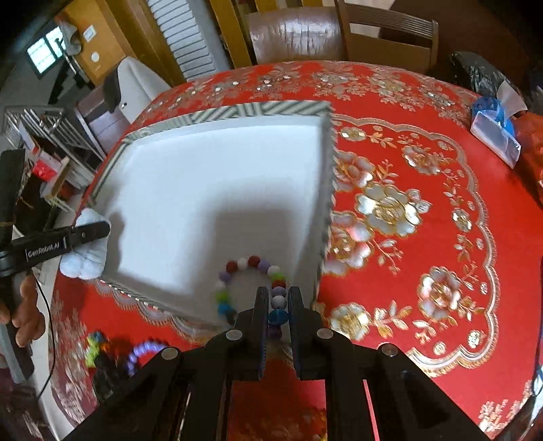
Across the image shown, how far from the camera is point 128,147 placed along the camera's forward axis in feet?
0.91

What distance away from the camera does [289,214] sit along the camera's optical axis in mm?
175

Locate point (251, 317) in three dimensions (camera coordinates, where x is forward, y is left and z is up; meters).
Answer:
(0.089, 0.010, -0.034)

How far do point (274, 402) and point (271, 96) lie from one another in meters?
0.38

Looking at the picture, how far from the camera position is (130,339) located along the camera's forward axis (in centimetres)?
15.8

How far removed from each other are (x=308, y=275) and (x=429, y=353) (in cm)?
12.0

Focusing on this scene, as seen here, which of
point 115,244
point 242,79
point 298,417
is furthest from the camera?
point 242,79

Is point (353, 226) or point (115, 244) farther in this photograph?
point (115, 244)

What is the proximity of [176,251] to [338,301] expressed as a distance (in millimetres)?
148

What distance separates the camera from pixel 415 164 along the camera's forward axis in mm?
176

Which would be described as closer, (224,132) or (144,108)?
(224,132)

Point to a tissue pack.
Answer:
(495, 132)

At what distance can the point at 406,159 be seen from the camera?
0.18 m

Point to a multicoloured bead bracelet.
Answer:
(251, 281)

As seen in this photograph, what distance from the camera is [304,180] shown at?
0.19 m

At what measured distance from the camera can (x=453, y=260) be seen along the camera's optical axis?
0.435 ft

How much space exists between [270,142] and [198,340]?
0.20m

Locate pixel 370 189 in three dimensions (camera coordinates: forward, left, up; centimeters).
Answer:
(17.4, -8.9, 4.7)

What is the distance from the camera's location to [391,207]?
164mm
